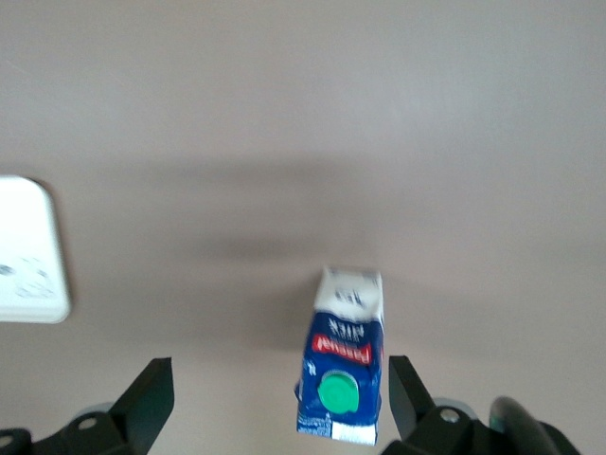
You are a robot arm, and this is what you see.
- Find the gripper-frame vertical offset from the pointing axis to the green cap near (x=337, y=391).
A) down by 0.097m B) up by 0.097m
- A)
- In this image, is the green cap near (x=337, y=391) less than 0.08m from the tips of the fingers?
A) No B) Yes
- A)
